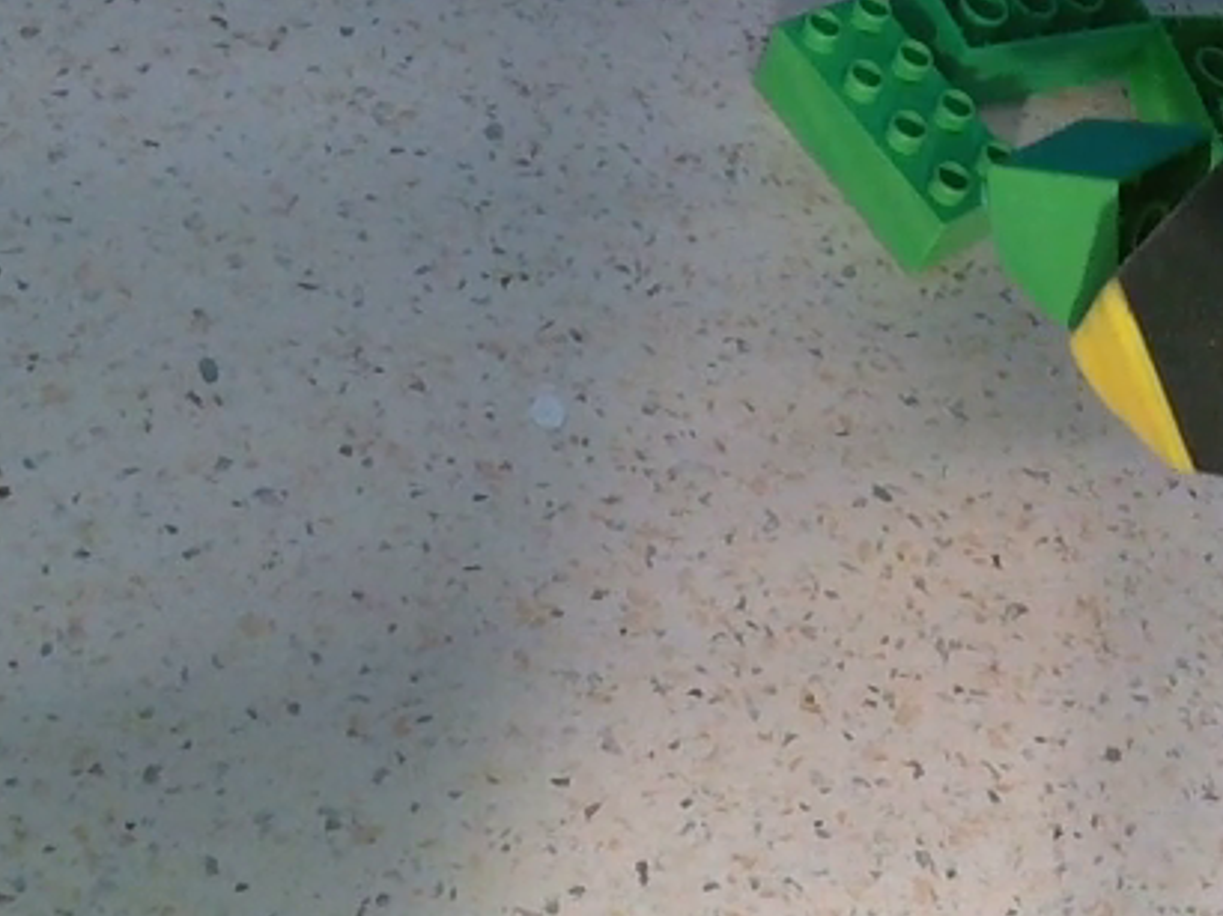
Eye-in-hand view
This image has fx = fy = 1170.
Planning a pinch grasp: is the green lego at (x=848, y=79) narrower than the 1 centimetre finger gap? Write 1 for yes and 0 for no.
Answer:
0
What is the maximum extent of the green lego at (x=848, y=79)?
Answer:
approximately 6.5 centimetres
